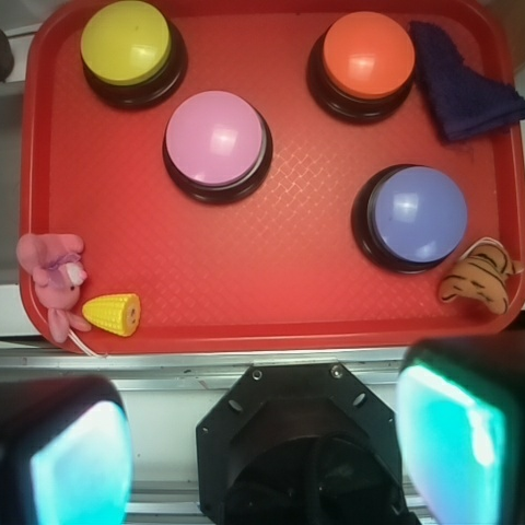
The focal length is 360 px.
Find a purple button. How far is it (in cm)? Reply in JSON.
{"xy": [416, 213], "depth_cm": 26.5}
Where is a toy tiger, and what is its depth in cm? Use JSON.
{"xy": [478, 277], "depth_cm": 26.6}
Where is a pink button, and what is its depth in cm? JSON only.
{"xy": [216, 140], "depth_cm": 26.4}
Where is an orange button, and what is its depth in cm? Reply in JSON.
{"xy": [369, 56], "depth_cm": 26.6}
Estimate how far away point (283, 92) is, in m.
0.304
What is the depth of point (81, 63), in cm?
30.1
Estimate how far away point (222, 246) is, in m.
0.299
